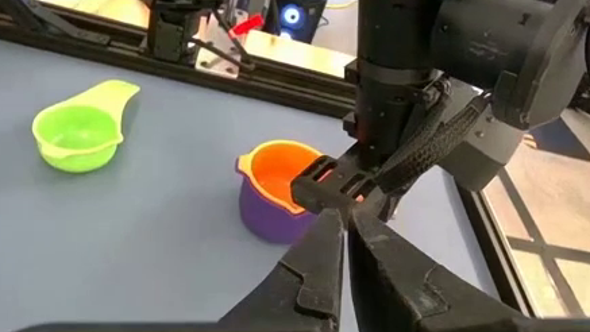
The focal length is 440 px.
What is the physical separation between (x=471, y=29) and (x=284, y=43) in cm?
49.7

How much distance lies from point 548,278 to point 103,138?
1785mm

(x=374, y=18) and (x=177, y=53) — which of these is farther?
(x=177, y=53)

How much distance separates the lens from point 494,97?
0.679 feet

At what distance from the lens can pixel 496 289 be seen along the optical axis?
41.5 cm

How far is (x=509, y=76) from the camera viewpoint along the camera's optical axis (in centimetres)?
19.6

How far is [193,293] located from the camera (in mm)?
331

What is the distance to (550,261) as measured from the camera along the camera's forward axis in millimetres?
1751

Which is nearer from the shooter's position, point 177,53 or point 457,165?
point 457,165

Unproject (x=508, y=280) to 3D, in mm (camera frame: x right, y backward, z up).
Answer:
(200, -406, -107)

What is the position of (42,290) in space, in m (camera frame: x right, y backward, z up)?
(-0.169, -0.302, -0.084)

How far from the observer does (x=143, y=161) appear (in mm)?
414

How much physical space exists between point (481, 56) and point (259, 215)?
8.79 inches

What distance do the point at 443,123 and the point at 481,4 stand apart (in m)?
0.078

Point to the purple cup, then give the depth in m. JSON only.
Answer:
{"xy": [272, 215], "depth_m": 0.362}

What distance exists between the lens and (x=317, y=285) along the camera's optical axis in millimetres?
69

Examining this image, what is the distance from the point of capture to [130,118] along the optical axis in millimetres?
453

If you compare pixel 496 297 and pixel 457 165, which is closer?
pixel 457 165
